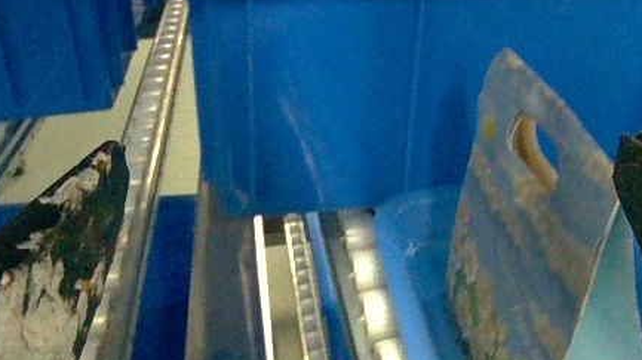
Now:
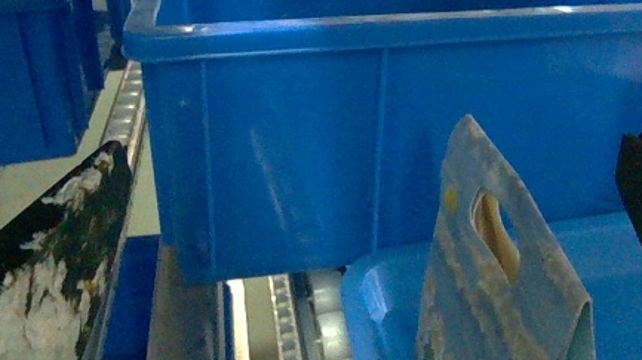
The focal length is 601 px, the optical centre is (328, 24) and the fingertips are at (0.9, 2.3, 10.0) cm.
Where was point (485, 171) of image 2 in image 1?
[524, 96]
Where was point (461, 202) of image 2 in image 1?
[499, 128]
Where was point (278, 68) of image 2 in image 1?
[319, 7]
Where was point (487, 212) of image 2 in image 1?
[523, 136]
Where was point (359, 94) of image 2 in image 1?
[396, 35]
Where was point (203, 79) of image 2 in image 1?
[249, 15]
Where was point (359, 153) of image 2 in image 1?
[394, 93]
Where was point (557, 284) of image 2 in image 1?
[596, 181]
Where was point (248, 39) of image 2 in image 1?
out of view
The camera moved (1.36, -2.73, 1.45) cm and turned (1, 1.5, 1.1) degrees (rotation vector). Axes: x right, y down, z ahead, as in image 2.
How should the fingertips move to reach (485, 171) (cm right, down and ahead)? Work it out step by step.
Match in image 1: (524, 96)
Lens distortion: small
Without the rotation = (524, 96) rotated by (-1, -1.5, -1.1) degrees = (509, 102)
Parallax in y = 102 − 171 = -69 px
Pixels from centre = 102 − 24 = 78 px
Depth = (focal length × move down − pixels from centre × move ahead) ÷ parallax = (601 × (-2.73) − 78 × 1.45) ÷ (-69) = (-1640.73 − 113.1) ÷ (-69) = -1753.83 ÷ (-69) = 25.4 cm
Right of the camera = (x − centre x) × depth ÷ focal length = (485 − 328) × 25.4 ÷ 601 = 6.6 cm
Down from the camera = (y − centre y) × depth ÷ focal length = (171 − 24) × 25.4 ÷ 601 = 6.2 cm
From the fingertips = (right, down, depth) − fingertips = (6.6, 6.2, 25.4) − (0.9, 2.3, 10.0) = (5.7, 3.9, 15.4) cm
Would closing now pinch that exact spot? no
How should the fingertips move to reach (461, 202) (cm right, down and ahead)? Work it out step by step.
Match in image 1: (499, 128)
Lens distortion: small
Without the rotation = (499, 128) rotated by (-1, -1.5, -1.1) degrees = (485, 135)
Parallax in y = 135 − 202 = -67 px
Pixels from centre = 135 − 24 = 111 px
Depth = (focal length × move down − pixels from centre × move ahead) ÷ parallax = (601 × (-2.73) − 111 × 1.45) ÷ (-67) = (-1640.73 − 160.95) ÷ (-67) = -1801.68 ÷ (-67) = 26.9 cm
Right of the camera = (x − centre x) × depth ÷ focal length = (461 − 328) × 26.9 ÷ 601 = 6.0 cm
Down from the camera = (y − centre y) × depth ÷ focal length = (202 − 24) × 26.9 ÷ 601 = 8.0 cm
From the fingertips = (right, down, depth) − fingertips = (6.0, 8.0, 26.9) − (0.9, 2.3, 10.0) = (5.1, 5.7, 16.9) cm
Would closing now pinch that exact spot? no
